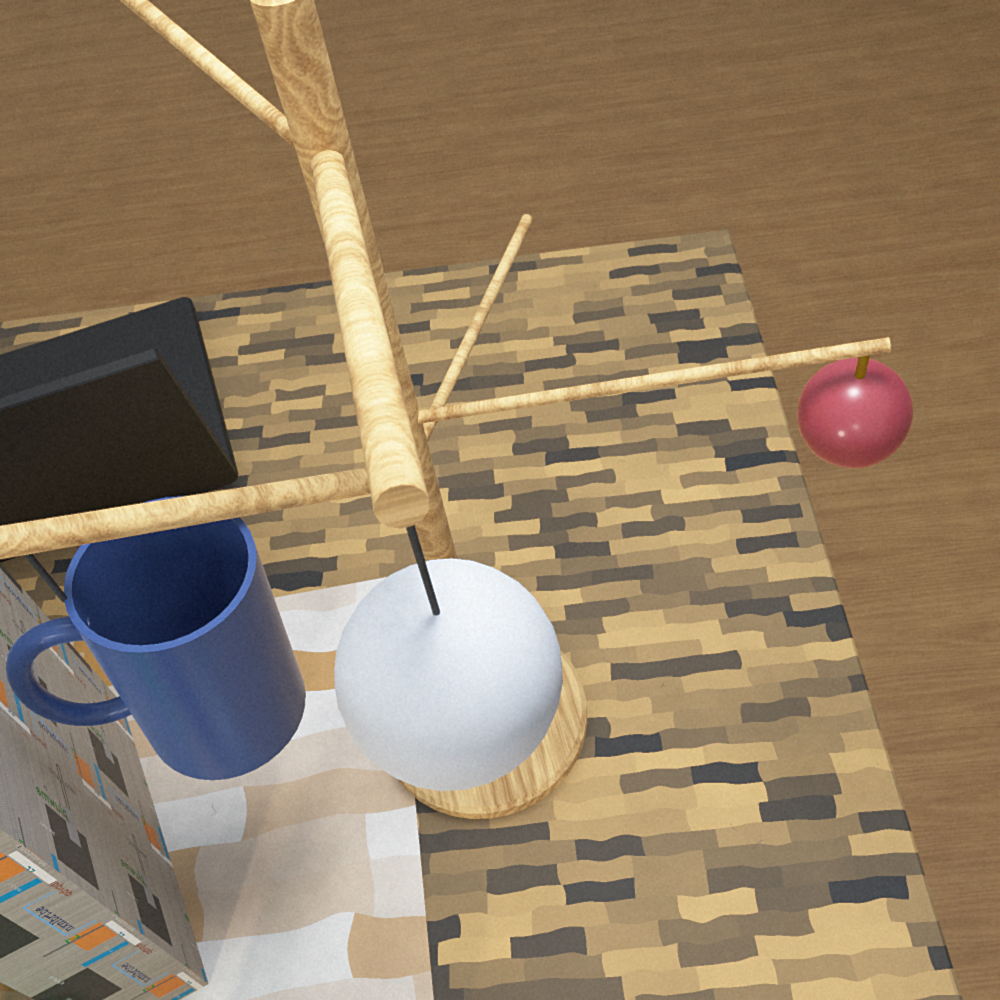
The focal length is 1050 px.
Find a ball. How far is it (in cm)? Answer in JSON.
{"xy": [448, 675], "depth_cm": 23.4}
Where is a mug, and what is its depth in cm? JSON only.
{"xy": [194, 680], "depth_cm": 40.0}
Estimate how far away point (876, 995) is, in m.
0.532
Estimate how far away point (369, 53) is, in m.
2.395
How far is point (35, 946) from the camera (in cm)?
45.8
